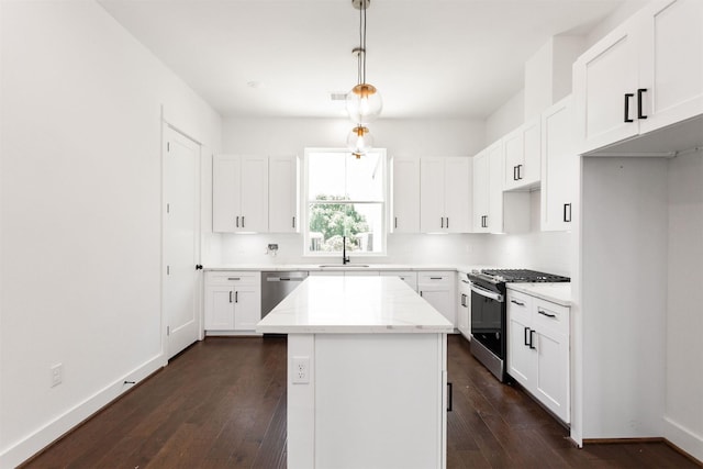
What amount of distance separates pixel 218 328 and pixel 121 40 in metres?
3.31

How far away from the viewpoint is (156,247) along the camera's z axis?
3.60 metres

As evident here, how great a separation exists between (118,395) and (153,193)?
1.79 m

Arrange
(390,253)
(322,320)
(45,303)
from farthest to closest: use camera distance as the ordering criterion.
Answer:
(390,253)
(45,303)
(322,320)

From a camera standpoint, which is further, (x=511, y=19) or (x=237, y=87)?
(x=237, y=87)

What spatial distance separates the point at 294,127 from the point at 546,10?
137 inches

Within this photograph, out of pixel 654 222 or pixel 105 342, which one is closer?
pixel 654 222

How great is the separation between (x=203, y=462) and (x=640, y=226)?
10.0 ft

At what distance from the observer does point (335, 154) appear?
5.46 m

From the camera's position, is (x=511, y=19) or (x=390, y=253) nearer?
(x=511, y=19)

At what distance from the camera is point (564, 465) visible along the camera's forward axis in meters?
2.11

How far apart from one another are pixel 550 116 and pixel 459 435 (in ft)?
8.24

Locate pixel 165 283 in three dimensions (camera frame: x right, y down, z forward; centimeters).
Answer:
(-191, 51, 377)

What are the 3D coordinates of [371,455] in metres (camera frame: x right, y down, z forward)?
(0.09, 1.01, 1.68)

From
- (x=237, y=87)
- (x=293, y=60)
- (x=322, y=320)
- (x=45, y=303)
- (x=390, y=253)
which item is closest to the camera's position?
(x=322, y=320)

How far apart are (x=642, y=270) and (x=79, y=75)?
4.04 metres

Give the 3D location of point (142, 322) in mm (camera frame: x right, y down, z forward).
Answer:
(-1911, 802, 3357)

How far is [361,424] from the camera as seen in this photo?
1681mm

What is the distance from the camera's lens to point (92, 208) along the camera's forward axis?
272cm

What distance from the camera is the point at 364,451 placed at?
1677 mm

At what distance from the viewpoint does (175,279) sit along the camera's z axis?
404cm

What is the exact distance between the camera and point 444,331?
1.62 meters

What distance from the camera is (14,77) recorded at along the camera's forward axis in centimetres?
211
